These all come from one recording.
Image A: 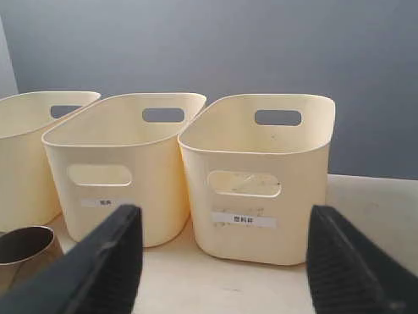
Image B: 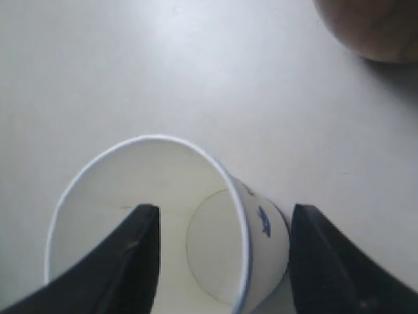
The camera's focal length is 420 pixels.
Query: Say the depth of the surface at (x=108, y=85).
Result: 26.6 cm
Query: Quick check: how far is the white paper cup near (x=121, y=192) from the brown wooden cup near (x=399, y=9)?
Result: 12.0 cm
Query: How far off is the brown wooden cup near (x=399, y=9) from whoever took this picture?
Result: 13.0 cm
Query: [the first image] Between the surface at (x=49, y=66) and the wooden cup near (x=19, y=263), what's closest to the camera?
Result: the wooden cup near (x=19, y=263)
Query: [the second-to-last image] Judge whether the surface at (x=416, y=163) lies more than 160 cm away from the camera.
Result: no
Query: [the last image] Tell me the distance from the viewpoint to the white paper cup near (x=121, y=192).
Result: 16.7 cm
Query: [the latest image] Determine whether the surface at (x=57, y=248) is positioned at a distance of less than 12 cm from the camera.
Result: no
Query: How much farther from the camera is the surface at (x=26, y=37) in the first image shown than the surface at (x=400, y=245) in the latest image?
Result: 105.4 cm
